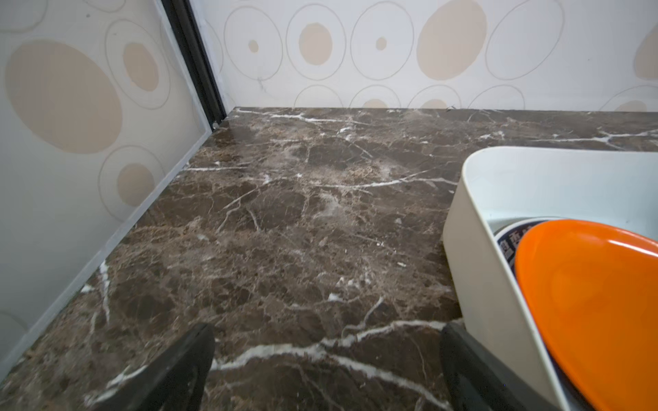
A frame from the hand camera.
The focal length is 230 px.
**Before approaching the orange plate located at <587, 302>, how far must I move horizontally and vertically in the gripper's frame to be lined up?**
The gripper should go 165 millimeters to the right and 27 millimeters down.

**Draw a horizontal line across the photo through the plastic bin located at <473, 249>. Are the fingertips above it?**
No.

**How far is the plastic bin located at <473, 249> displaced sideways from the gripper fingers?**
Roughly 98 millimeters to the right.

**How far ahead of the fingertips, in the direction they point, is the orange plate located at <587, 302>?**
That'd be 40 millimeters.

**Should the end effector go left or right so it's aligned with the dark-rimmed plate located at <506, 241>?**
Right for the dark-rimmed plate located at <506, 241>.

